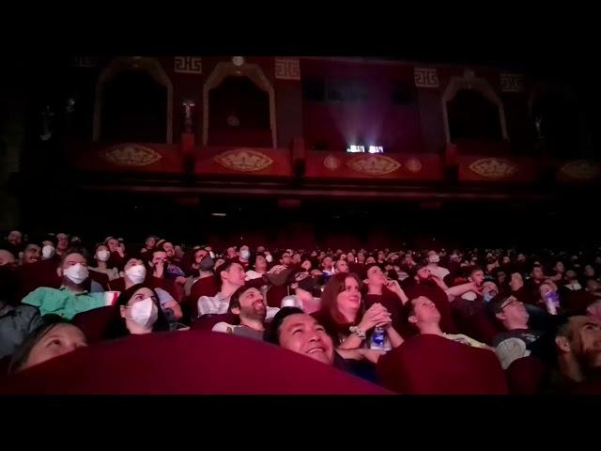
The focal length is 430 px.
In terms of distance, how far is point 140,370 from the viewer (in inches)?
26.1

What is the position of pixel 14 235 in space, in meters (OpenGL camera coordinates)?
(-2.75, -0.09, -4.09)

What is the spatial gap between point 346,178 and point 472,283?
13.4 feet

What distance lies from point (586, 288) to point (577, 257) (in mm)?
2220

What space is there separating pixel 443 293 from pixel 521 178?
5.51 meters

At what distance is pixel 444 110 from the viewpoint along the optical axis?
347 inches

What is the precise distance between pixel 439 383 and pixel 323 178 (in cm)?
573

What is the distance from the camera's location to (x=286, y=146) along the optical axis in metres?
8.23

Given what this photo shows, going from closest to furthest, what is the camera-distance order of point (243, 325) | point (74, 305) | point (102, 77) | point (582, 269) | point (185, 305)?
point (243, 325) < point (74, 305) < point (185, 305) < point (582, 269) < point (102, 77)

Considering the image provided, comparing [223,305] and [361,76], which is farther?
[361,76]

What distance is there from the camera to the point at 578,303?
3041 mm

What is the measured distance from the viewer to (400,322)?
2285 millimetres

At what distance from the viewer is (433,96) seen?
8883mm

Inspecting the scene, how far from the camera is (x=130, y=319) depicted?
5.97 feet

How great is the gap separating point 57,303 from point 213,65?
7.05 m

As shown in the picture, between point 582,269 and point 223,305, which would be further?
point 582,269

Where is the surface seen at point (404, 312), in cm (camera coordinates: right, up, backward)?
(56, -47, -228)

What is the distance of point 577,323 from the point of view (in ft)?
5.35

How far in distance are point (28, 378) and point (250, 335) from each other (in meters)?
1.16

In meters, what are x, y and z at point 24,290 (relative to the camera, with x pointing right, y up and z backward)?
(-1.51, -0.36, -2.34)

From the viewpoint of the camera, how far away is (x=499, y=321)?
7.30ft

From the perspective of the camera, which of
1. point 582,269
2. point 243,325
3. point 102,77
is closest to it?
point 243,325

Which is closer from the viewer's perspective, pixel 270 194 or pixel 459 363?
pixel 459 363
